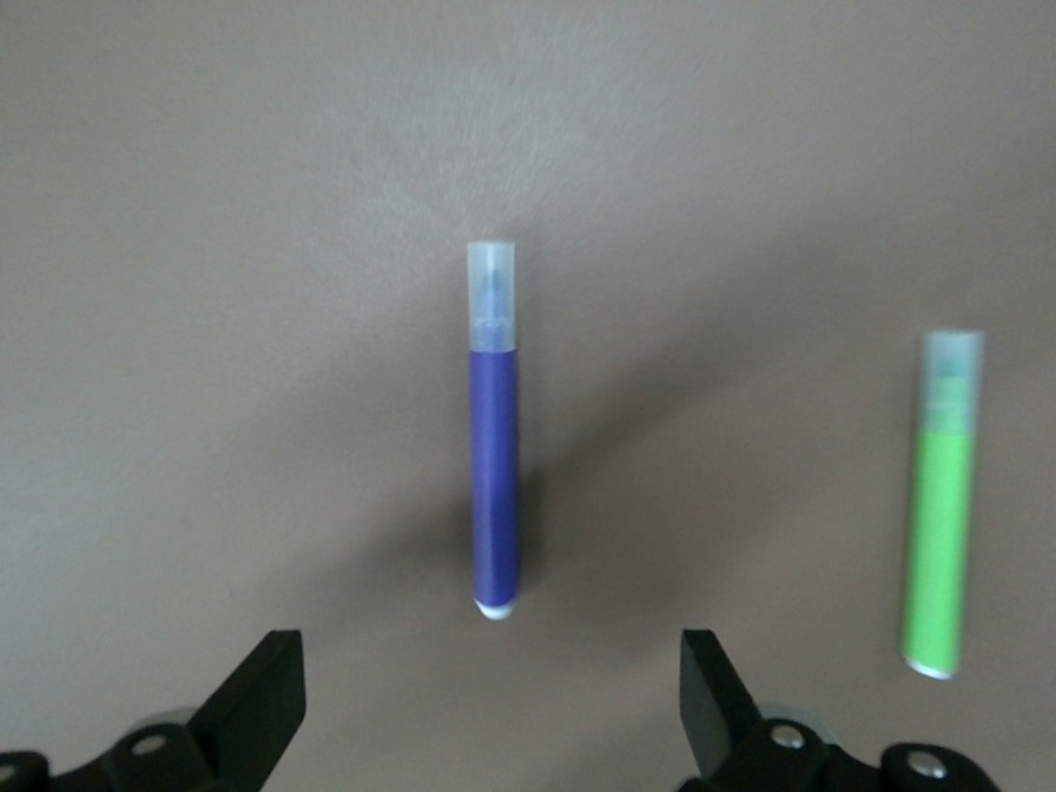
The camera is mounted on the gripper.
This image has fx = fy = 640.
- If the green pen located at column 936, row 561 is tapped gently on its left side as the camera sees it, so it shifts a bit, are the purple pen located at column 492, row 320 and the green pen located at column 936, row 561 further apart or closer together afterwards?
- further apart
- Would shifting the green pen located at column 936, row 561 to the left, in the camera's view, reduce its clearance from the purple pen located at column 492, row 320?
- yes
